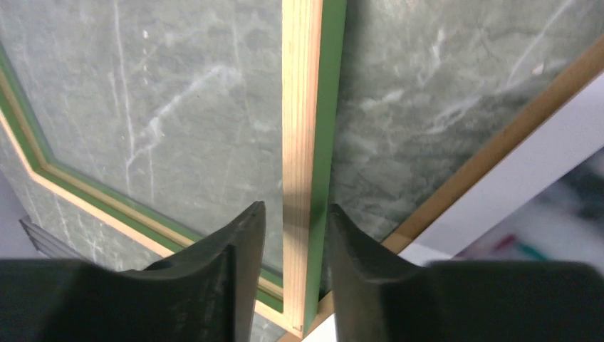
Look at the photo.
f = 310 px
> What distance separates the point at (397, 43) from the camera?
Approx. 11.1 cm.
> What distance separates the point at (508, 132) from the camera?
Approx. 10.4 cm.
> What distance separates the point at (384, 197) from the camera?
Approx. 14.3 cm.
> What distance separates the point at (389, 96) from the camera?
Approx. 12.1 cm.
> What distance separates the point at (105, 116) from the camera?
Approx. 23.3 cm.
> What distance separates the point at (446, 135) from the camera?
Approx. 11.7 cm.
